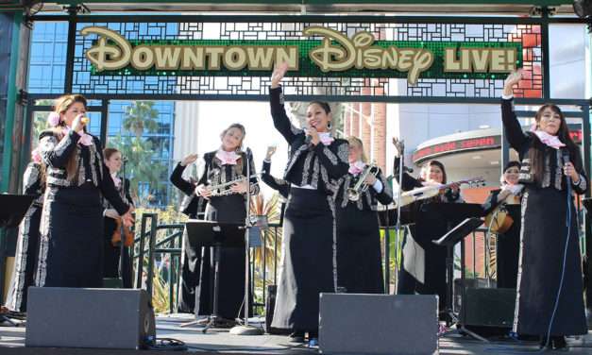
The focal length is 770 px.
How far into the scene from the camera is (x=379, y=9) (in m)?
8.78

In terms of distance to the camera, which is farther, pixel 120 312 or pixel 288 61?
pixel 288 61

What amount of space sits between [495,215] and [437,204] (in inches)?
33.0

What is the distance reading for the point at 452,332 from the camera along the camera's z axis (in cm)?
778

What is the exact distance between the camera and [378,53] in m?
8.62

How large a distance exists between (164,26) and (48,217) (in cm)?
355

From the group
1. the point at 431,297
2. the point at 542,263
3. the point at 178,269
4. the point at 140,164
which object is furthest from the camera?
the point at 140,164

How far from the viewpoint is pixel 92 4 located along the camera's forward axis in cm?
888

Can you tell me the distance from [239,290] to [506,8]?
4.33 metres

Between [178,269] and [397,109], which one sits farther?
[397,109]

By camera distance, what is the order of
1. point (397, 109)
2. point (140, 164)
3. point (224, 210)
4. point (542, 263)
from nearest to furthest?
1. point (542, 263)
2. point (224, 210)
3. point (397, 109)
4. point (140, 164)

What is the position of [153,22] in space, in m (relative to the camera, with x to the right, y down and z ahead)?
(-1.64, -1.78, 8.88)

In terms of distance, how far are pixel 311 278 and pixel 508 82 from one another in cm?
230

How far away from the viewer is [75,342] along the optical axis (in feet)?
17.2

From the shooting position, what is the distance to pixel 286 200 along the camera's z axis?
747 cm

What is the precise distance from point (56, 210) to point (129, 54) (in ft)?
10.6

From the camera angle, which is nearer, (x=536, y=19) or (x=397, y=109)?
(x=536, y=19)

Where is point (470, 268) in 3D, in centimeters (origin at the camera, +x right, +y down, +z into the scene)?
(488, 255, 2164)

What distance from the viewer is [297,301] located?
6.21 metres

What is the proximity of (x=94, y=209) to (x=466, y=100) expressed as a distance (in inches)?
176

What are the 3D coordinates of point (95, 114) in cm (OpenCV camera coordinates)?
(-244, -76, 943)

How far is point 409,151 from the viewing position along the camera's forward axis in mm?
26406

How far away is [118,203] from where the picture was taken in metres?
6.29
